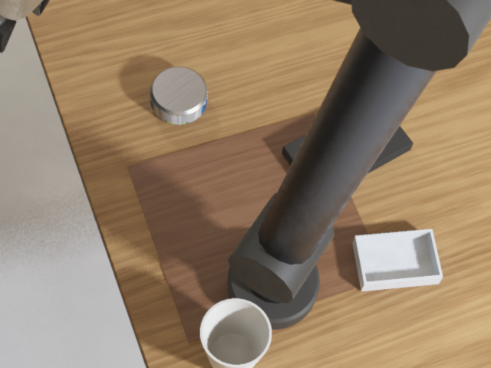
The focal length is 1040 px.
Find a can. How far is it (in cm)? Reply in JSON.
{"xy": [179, 95], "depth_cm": 152.6}
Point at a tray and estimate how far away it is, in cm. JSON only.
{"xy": [397, 260], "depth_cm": 146.2}
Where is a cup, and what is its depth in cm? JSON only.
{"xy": [235, 333], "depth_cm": 140.0}
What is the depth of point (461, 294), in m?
1.45
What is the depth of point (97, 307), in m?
2.25
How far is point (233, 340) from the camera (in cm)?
139.6
